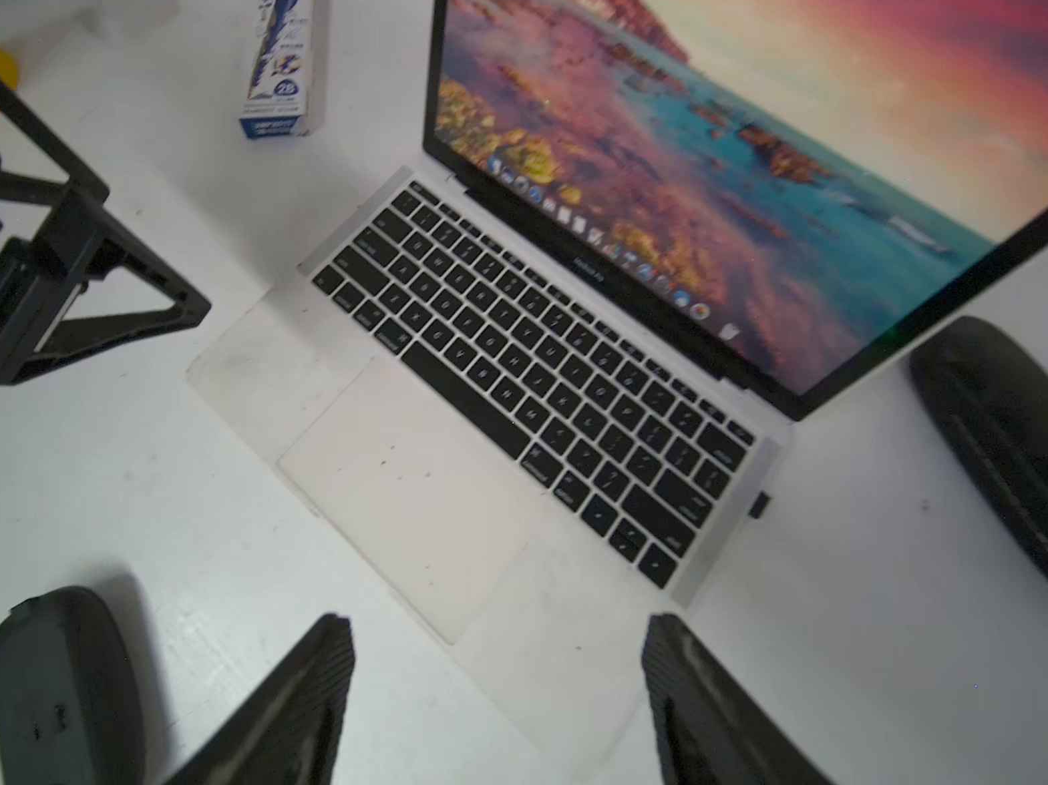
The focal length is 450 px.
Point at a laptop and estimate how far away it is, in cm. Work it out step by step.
Location: (676, 229)
Edges: (431, 46), (824, 404)
Size in the image = sqrt((824 - 431)^2 + (404 - 46)^2) = 532 px
Real size: about 30.5 cm
Distance = focal length * real size / size in the image = 450 * 30.5 / 532 = 25.8 cm
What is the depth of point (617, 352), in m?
0.281
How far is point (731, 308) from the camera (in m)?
0.249
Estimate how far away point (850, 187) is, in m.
0.188
